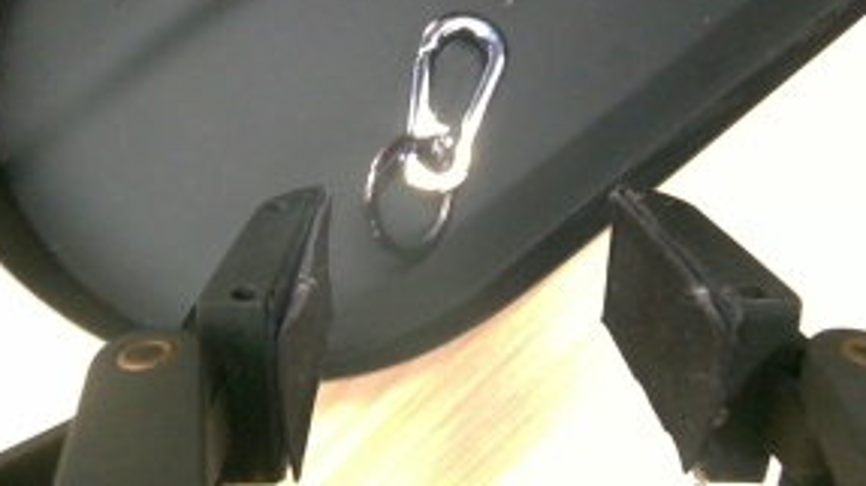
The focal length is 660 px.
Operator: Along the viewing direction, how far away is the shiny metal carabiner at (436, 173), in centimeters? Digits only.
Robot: 17.1
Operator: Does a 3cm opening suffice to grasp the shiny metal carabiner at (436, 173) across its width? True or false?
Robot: True.
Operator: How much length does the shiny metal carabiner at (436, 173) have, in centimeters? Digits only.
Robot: 4.9
